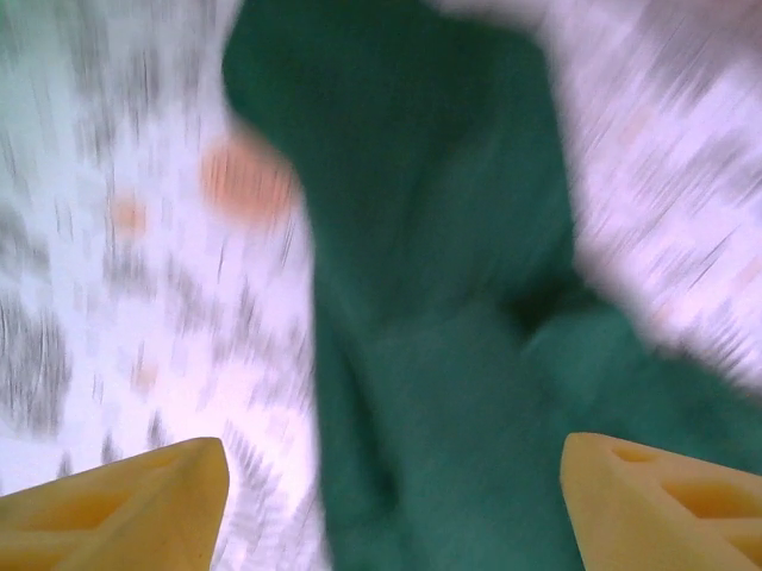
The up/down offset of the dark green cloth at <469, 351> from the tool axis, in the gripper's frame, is 47 millimetres down.
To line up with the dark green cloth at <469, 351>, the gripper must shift right.
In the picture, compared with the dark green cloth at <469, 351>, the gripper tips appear lower.
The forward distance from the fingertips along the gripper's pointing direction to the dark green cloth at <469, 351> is 107 millimetres.
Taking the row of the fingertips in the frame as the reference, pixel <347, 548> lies below it.
